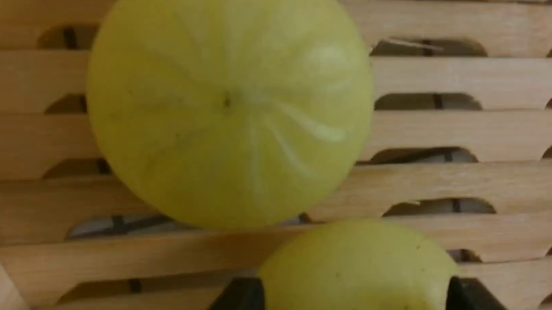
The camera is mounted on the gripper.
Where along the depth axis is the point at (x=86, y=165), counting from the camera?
approx. 5.3 inches
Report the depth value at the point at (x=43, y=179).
approx. 5.2 inches
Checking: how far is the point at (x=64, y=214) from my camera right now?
approx. 5.2 inches
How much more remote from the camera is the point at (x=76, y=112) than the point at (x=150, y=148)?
approx. 0.9 inches
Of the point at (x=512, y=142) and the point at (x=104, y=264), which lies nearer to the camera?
the point at (x=104, y=264)
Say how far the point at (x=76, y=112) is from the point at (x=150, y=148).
approx. 1.2 inches
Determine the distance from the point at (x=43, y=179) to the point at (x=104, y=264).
approx. 0.9 inches
